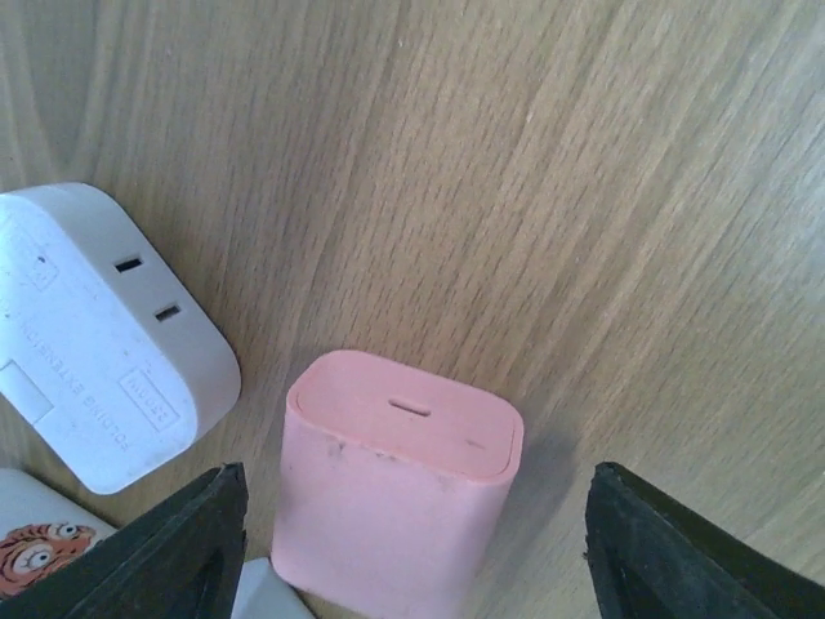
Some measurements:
relative to the pink plug block located at <400, 471>, is the white socket adapter down or up in the photo
up
which direction should the gripper slide sideways so it gets closer to the white socket adapter?
left
Can you tell me if the pink plug block located at <400, 471> is right or left of the white socket adapter in this shot?
right
